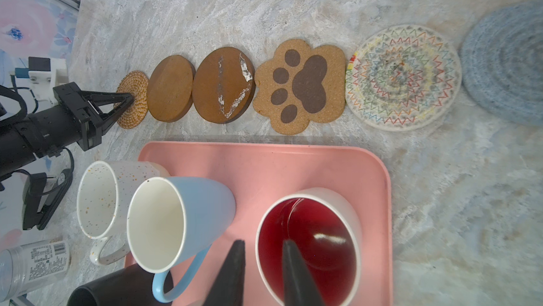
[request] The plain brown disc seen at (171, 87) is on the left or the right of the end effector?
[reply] Looks like left.
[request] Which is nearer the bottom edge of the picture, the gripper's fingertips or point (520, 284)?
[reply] Point (520, 284) is closer to the bottom edge than the gripper's fingertips.
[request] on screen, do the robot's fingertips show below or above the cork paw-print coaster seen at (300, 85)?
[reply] In the image, the robot's fingertips are below the cork paw-print coaster seen at (300, 85).
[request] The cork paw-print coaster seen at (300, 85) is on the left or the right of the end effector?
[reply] Looks like right.
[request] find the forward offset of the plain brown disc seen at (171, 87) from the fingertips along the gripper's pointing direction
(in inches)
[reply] 11.9 inches ahead.
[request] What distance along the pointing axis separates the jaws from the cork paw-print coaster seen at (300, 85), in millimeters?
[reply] Around 215 millimeters to go.
